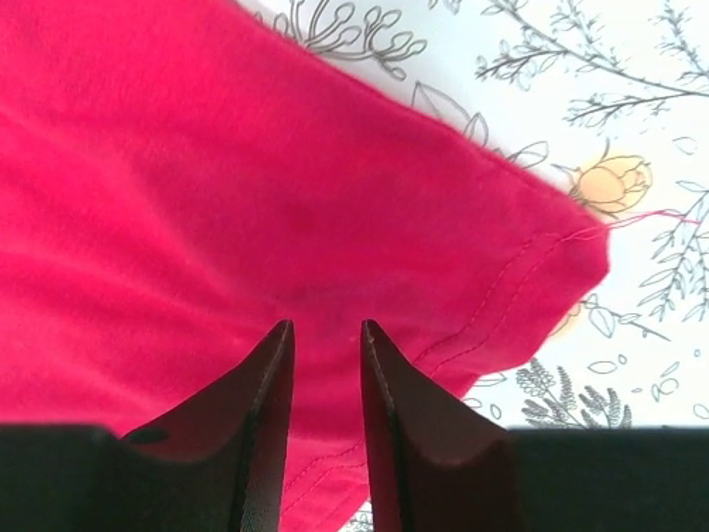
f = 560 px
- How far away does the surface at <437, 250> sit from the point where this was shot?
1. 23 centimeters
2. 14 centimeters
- 2
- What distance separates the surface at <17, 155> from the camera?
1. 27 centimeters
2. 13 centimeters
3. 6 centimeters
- 2
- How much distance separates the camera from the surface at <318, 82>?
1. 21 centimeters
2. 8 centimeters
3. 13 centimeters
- 3
